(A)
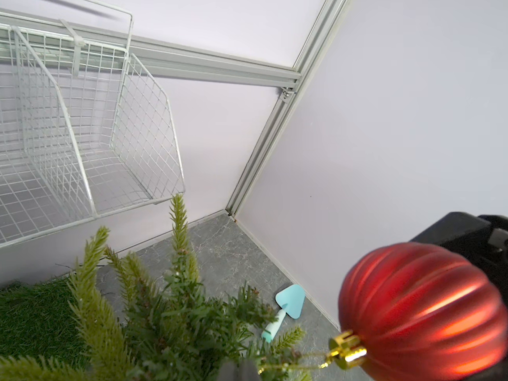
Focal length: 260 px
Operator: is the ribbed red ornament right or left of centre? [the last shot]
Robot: Right
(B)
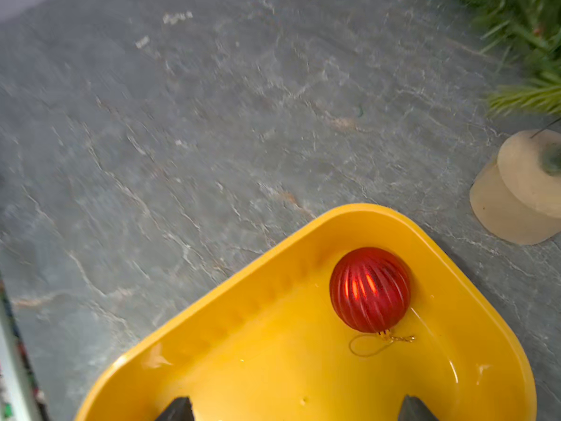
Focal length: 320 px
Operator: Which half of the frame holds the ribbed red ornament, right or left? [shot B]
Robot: Right
